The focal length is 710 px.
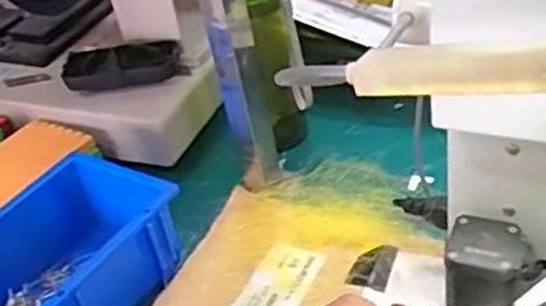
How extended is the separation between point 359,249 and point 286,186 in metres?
0.112

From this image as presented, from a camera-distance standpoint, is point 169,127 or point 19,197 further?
point 169,127

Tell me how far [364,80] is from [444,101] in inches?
5.16

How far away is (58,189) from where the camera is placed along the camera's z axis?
2.075ft

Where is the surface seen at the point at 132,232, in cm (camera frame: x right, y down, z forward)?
(-10.7, 6.0, 56.0)

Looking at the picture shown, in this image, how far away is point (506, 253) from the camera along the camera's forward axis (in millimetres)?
429

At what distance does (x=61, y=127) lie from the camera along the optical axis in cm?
74.7

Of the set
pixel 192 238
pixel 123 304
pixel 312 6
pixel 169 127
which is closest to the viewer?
pixel 123 304

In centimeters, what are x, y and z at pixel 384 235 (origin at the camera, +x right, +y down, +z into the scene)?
(9.6, 7.1, 61.2)

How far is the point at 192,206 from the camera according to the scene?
26.38 inches

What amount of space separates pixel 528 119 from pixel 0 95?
61.7 cm

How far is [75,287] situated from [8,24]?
46.6 cm

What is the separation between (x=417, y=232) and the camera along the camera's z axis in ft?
2.022

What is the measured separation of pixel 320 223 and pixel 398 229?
69 mm

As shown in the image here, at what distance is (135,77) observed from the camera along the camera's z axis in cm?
75.5

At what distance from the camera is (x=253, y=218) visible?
655 mm

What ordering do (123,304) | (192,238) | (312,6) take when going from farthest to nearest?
(312,6), (192,238), (123,304)

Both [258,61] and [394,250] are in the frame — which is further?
[258,61]

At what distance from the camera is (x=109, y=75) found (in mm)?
749

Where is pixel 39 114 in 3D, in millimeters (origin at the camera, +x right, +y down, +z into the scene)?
(-237, -40, 751)

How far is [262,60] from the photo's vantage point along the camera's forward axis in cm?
74.7

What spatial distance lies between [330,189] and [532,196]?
249 millimetres

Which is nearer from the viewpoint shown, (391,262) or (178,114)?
(391,262)
